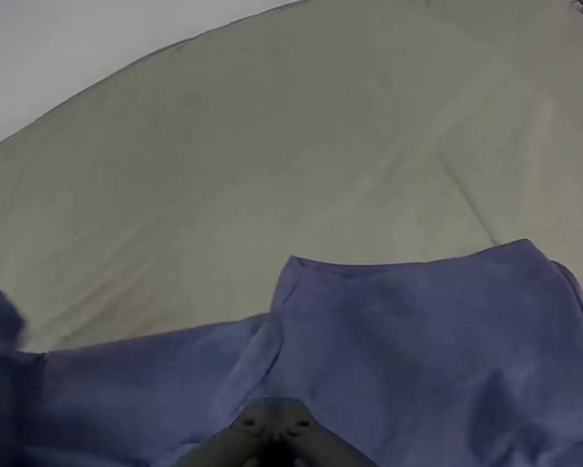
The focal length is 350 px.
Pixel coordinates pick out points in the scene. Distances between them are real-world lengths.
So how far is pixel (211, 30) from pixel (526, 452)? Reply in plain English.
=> Looks like 1135 millimeters.
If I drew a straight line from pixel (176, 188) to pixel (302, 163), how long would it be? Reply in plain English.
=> roughly 139 millimeters
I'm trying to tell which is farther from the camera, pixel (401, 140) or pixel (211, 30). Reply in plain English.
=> Pixel (211, 30), I'd say.
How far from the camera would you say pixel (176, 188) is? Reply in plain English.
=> The depth is 367 millimeters.
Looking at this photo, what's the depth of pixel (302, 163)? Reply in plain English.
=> Depth: 338 millimeters.
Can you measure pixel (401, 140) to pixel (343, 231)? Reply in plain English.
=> Estimated: 122 millimeters.
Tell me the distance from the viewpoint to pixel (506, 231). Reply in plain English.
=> 233 millimeters or so.
